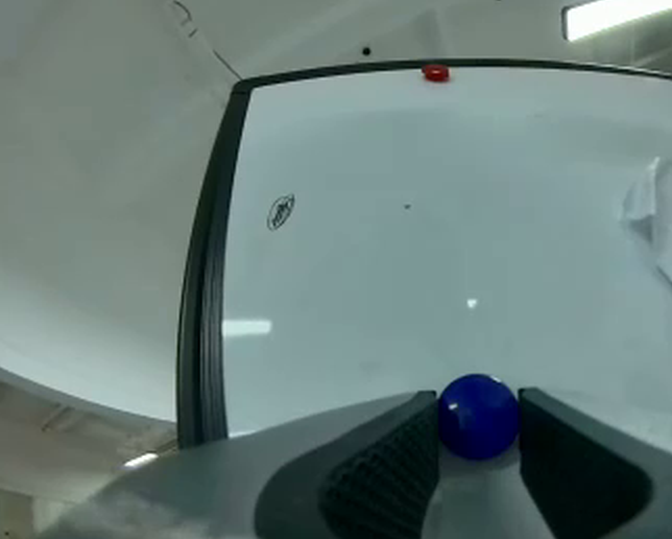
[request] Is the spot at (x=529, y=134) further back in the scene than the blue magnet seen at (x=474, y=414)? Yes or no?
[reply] Yes
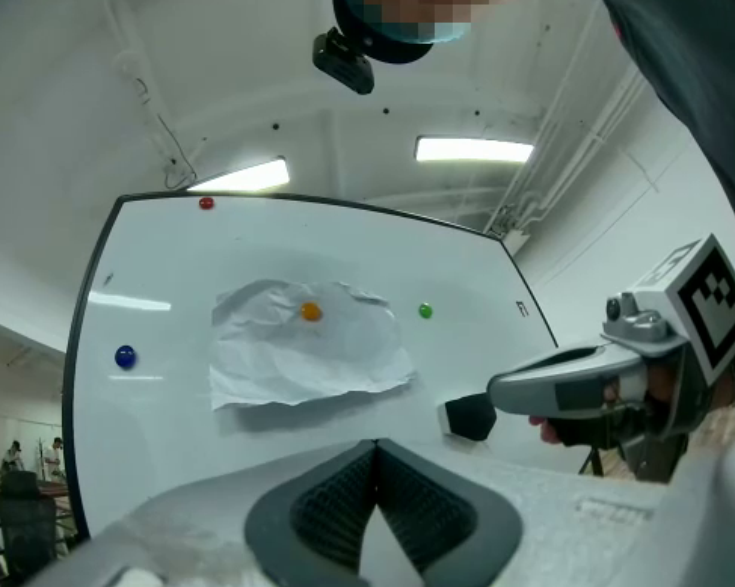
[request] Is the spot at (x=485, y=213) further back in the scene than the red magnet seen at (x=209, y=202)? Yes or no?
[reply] Yes
